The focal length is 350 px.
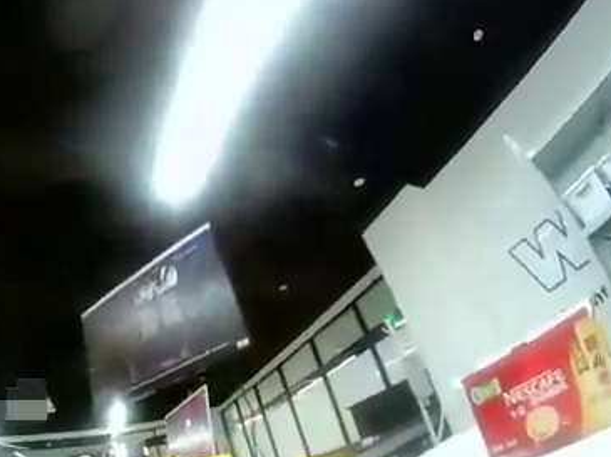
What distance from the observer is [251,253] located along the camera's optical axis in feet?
10.168

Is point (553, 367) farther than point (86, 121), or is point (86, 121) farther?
point (86, 121)

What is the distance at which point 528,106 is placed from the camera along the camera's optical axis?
232.6 centimetres

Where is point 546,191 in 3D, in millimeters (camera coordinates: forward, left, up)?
(2212, -1807, 362)

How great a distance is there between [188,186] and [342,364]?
131.01 inches

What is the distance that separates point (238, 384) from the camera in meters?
5.399

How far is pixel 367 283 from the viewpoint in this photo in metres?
4.087

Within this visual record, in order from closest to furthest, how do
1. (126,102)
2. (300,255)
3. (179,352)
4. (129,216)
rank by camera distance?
(179,352) < (126,102) < (129,216) < (300,255)

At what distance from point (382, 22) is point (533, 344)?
2018mm

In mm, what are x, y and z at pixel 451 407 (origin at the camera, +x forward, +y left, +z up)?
(2420, -1221, -1367)

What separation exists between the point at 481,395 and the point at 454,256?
2.516 m

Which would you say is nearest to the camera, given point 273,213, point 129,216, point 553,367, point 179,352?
point 553,367

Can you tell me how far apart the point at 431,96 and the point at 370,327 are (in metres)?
2.792

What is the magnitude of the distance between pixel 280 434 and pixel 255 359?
137.6cm

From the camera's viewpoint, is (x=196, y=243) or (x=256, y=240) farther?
(x=256, y=240)

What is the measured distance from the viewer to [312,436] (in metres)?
4.613

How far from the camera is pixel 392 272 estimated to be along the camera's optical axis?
10.241ft

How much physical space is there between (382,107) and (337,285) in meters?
2.265

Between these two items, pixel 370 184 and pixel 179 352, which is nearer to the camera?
pixel 179 352

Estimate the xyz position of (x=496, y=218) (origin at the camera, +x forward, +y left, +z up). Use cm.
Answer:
(255.4, -152.5, 14.0)

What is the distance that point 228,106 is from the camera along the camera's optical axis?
70.69 inches

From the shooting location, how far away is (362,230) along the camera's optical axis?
133.47 inches

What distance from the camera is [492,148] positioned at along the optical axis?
8.525 ft
